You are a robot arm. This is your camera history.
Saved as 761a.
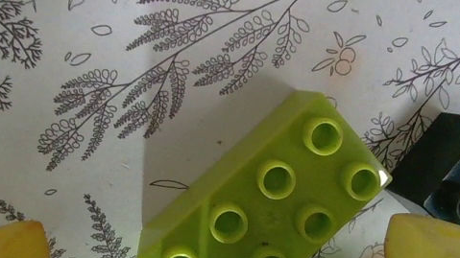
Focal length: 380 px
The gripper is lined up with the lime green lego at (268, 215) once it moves 1.3 cm to the right and 0.4 cm up.
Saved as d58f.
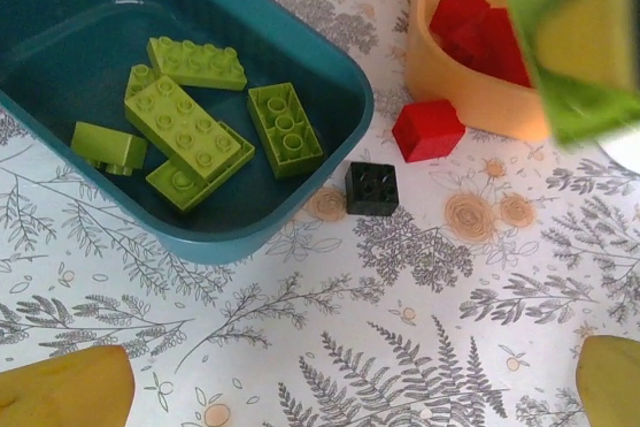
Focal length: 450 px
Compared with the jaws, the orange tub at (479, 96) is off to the right.
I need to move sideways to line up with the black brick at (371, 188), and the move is 1.5 cm to the right.
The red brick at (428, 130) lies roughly 24.8 cm from the fingertips.
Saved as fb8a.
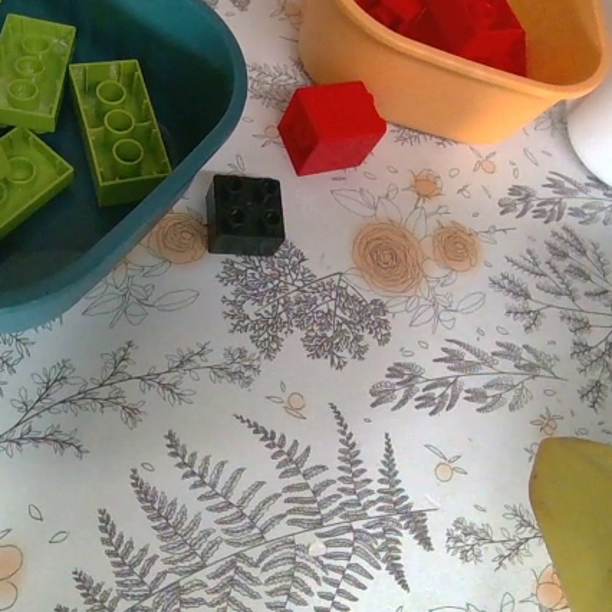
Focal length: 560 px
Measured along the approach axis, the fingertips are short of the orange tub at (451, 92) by 21.8 cm.
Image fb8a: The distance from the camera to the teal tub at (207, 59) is 23.6 cm.
